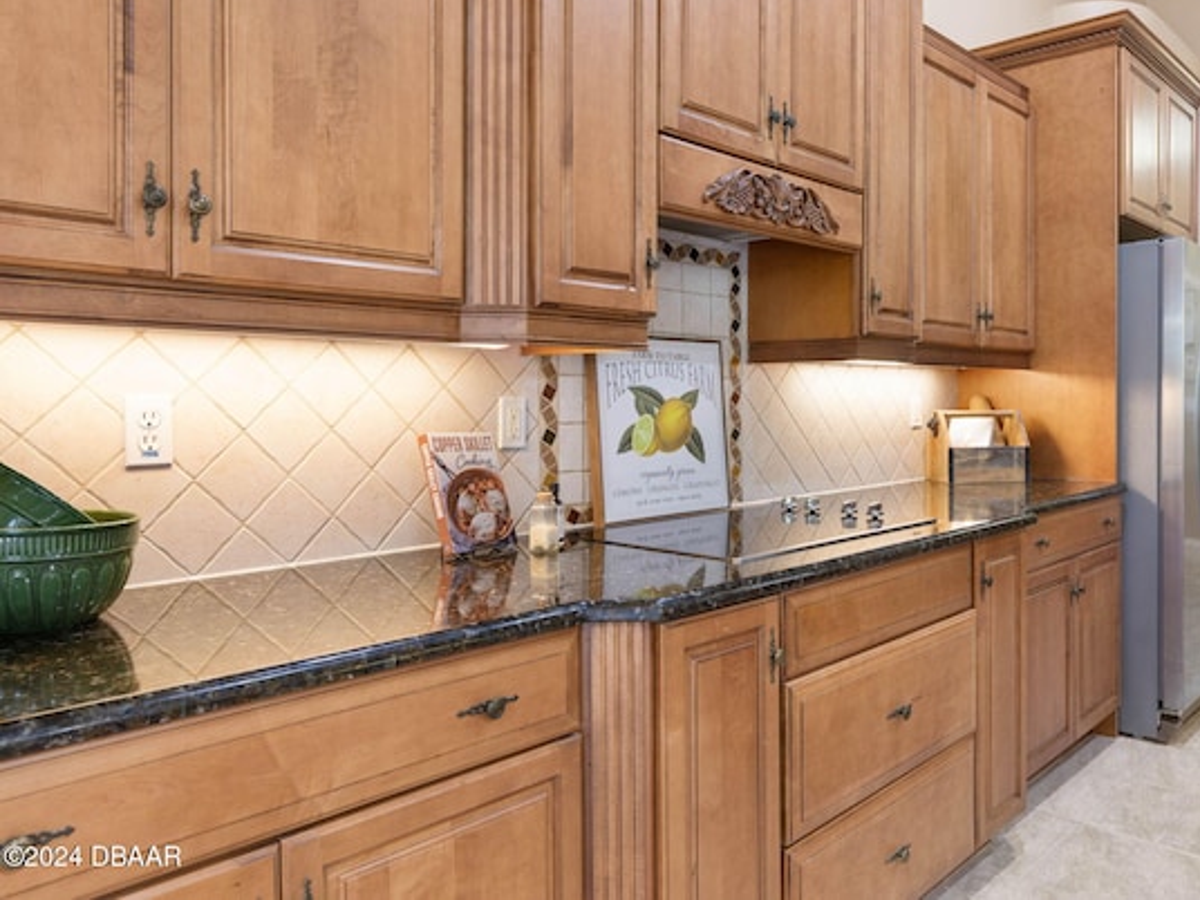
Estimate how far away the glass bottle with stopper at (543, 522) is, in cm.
183.5
